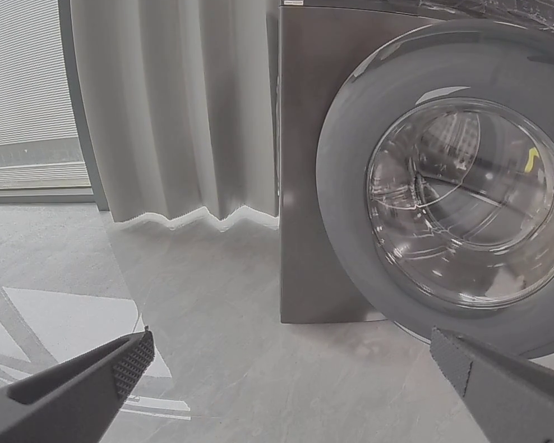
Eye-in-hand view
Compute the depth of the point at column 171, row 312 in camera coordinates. The estimated depth of the point at column 171, row 312 from the camera is 811 mm.
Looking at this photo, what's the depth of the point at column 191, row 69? The estimated depth of the point at column 191, row 69 from the camera is 878 mm.
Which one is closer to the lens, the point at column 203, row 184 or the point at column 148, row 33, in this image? Between the point at column 203, row 184 and the point at column 148, row 33, the lens is nearest to the point at column 148, row 33.
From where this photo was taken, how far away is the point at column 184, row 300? The estimated depth of the point at column 184, row 300 from the camera is 854 mm.
